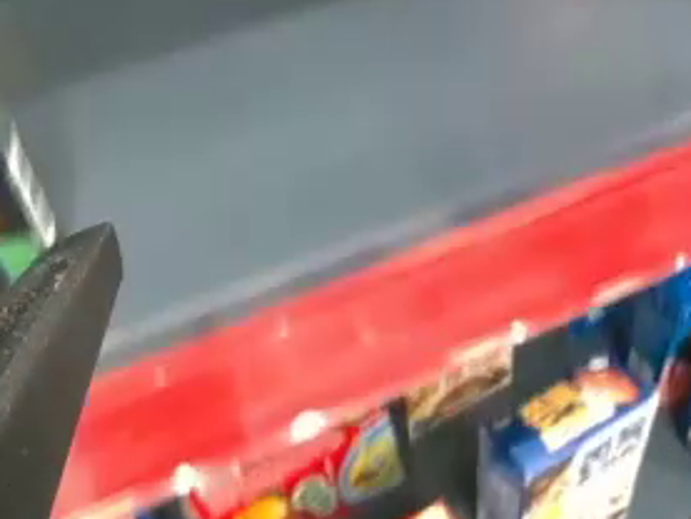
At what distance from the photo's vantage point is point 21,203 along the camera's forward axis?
0.725ft

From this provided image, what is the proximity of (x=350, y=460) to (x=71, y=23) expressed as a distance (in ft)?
1.132

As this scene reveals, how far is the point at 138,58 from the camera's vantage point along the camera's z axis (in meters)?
0.320

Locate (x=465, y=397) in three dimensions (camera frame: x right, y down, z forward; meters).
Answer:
(0.096, 0.110, 0.643)

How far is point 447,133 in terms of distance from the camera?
27.4cm

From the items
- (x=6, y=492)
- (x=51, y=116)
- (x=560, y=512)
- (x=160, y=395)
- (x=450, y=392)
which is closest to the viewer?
(x=6, y=492)

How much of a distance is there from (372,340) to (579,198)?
7.7 centimetres

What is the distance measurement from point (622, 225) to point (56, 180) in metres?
0.184

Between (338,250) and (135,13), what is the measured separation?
16.4 centimetres

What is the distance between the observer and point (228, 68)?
0.310 metres

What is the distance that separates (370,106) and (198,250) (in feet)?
0.275

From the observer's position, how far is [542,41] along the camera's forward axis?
306 millimetres

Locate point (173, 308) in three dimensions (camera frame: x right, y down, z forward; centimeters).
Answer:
(-4.8, 1.4, 23.1)

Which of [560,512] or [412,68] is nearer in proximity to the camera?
[412,68]

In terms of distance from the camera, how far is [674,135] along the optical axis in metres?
0.263

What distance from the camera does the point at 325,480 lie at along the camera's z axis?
56.3 cm

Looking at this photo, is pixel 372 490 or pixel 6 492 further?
pixel 372 490

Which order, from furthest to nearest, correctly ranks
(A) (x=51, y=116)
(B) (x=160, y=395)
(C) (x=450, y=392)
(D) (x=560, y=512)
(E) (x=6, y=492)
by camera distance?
(C) (x=450, y=392)
(D) (x=560, y=512)
(A) (x=51, y=116)
(B) (x=160, y=395)
(E) (x=6, y=492)

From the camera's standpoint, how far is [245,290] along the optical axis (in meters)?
0.233

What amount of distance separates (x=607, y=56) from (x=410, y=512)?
0.401 meters

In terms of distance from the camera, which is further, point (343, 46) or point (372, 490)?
point (372, 490)

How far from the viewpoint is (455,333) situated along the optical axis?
0.816ft

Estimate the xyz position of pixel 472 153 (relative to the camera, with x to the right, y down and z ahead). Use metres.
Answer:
(0.041, -0.034, 0.265)
